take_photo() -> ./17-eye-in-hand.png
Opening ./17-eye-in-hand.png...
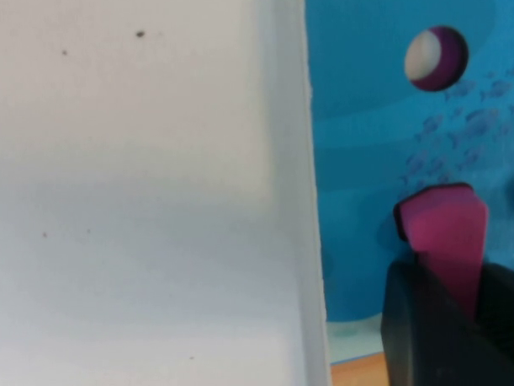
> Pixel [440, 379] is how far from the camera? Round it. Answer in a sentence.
The range from the camera to pixel [440, 379] is 7cm.
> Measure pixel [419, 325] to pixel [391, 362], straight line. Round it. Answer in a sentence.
As the crow flies, pixel [419, 325] to pixel [391, 362] is 3cm.
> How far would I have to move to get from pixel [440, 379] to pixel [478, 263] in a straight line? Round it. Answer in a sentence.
The Euclidean distance from pixel [440, 379] to pixel [478, 263] measures 5cm.
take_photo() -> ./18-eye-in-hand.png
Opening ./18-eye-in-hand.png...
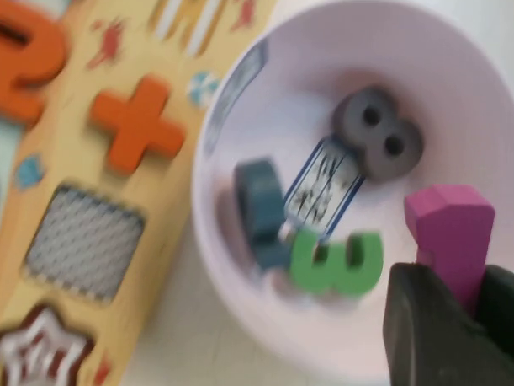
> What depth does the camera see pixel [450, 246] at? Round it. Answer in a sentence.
The depth of pixel [450, 246] is 11cm.
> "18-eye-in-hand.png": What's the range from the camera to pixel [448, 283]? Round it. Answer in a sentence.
The depth at pixel [448, 283] is 11cm.
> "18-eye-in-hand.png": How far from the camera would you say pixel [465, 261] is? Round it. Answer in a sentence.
Relative to the camera, pixel [465, 261] sits at a depth of 11cm.
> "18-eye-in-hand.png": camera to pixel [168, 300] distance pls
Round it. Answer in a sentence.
Pixel [168, 300] lies at roughly 22cm from the camera.
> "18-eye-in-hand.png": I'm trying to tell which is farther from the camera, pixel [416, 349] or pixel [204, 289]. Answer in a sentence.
Of pixel [416, 349] and pixel [204, 289], the camera is farther from pixel [204, 289].
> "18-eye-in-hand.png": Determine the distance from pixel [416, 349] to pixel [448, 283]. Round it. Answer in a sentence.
The estimated distance from pixel [448, 283] to pixel [416, 349] is 4cm.
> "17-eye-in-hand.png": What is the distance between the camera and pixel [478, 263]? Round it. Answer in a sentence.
Measured from the camera, pixel [478, 263] is 11cm away.
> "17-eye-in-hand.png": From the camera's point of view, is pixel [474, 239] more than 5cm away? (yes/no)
Yes.
